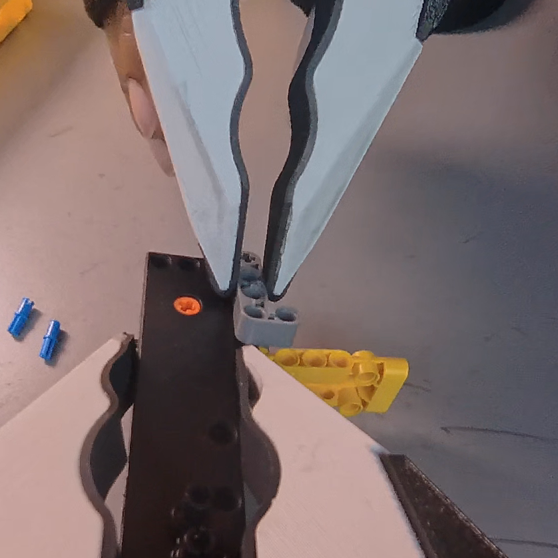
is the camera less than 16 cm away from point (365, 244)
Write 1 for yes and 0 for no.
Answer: 0
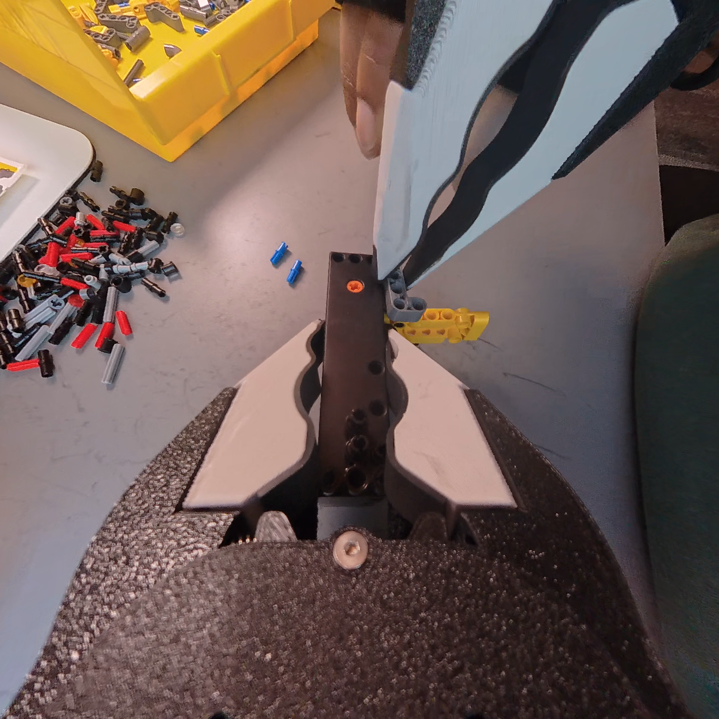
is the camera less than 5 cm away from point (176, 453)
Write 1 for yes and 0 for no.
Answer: 0
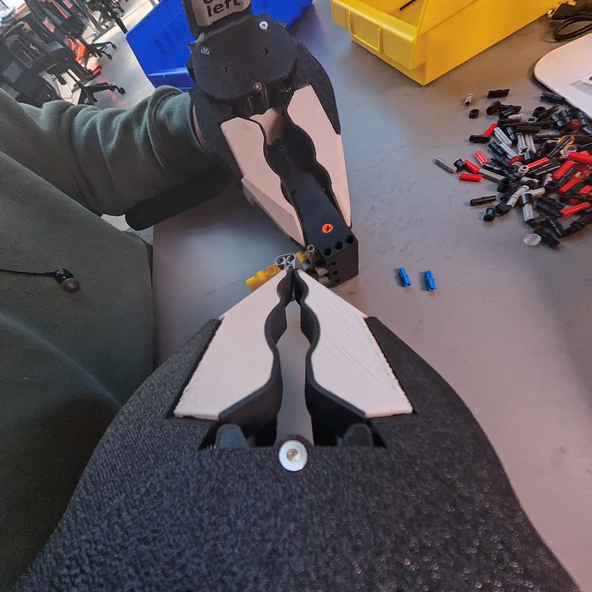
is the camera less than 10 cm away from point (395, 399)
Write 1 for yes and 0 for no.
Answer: 1
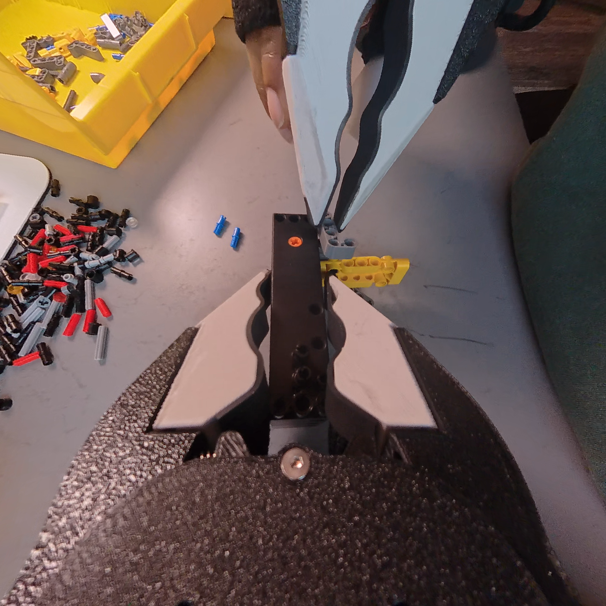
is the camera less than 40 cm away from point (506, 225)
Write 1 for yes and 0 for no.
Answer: 1
